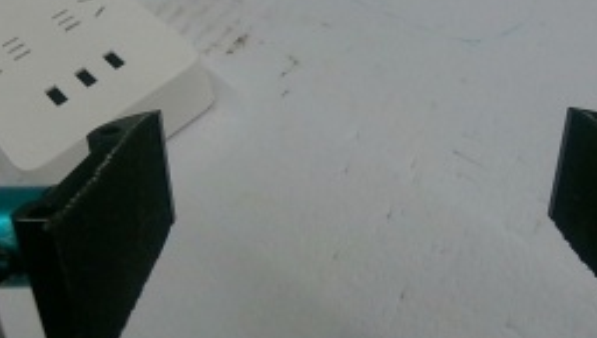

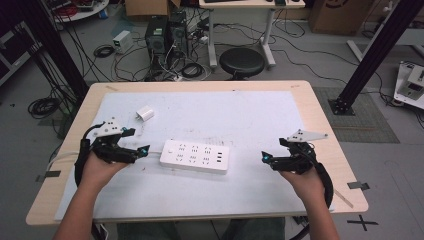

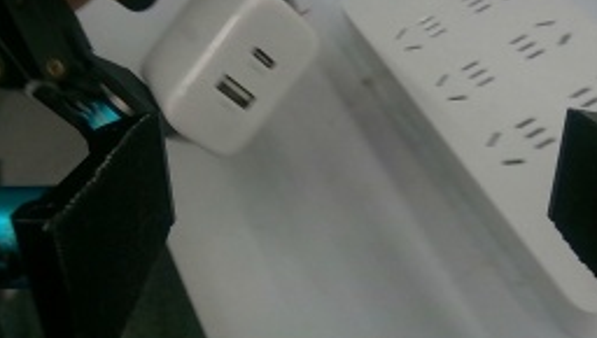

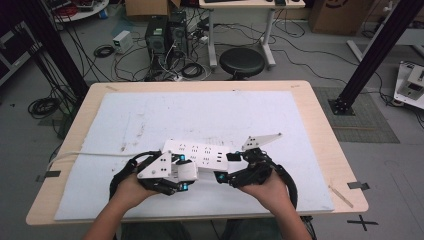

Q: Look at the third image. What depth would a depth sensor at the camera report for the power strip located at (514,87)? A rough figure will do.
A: 0.21 m
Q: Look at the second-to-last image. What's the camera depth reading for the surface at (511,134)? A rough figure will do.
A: 0.20 m
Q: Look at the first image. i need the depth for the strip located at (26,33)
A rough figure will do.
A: 0.24 m
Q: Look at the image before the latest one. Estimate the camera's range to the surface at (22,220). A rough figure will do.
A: 0.07 m
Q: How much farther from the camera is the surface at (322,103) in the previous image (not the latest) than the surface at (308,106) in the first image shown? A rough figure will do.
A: 0.06 m
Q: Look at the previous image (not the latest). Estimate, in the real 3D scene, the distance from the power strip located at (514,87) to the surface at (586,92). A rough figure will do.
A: 0.03 m
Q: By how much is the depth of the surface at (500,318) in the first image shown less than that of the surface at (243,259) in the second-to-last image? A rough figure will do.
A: 0.08 m
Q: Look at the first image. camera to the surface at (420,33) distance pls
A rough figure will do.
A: 0.26 m
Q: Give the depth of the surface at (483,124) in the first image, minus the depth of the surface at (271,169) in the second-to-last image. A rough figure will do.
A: -0.06 m
